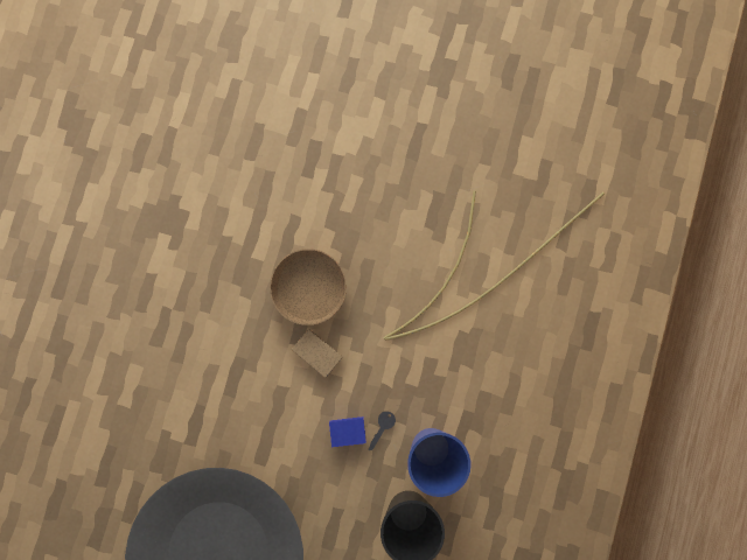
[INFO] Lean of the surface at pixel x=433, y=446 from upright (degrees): 90
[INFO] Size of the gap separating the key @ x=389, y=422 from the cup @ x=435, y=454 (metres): 0.029
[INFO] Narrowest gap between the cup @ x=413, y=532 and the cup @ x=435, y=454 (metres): 0.013
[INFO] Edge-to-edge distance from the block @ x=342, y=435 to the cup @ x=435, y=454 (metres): 0.055
